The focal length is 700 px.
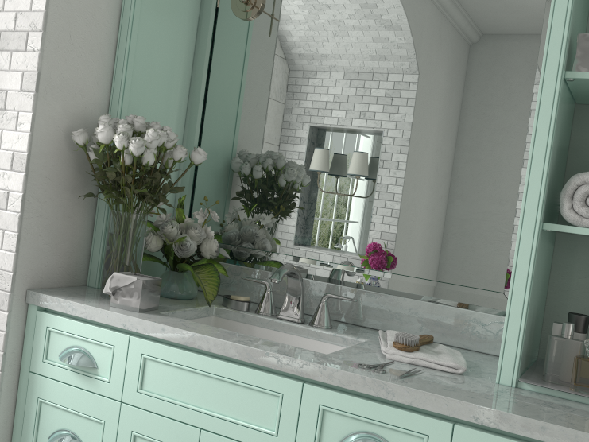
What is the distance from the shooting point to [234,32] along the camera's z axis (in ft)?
9.43

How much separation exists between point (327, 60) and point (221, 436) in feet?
4.74

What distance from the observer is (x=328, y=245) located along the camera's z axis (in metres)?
2.66

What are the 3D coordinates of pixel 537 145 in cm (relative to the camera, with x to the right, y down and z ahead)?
(65, -20, 194)

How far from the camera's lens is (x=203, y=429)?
6.70 ft

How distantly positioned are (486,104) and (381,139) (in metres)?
0.38

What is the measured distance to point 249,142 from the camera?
2827 mm

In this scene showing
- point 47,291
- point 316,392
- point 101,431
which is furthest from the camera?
point 47,291

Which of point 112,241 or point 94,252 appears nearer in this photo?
point 112,241

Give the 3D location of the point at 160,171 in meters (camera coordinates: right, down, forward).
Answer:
(-0.47, -0.17, 2.45)

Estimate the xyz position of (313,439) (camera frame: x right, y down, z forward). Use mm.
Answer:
(50, 581, 1886)

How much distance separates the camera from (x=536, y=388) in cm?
193

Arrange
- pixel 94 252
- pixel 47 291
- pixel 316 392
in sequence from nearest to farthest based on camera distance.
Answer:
pixel 316 392 < pixel 47 291 < pixel 94 252

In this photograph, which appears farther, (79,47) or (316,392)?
(79,47)

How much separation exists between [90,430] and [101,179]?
83cm

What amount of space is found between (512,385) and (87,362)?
50.2 inches

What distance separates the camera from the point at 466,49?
2467 millimetres

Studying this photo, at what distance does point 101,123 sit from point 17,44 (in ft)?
1.29

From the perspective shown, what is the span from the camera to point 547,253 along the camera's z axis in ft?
7.18

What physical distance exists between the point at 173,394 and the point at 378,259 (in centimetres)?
91

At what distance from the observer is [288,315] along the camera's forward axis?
249 cm

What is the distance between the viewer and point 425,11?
99.8 inches
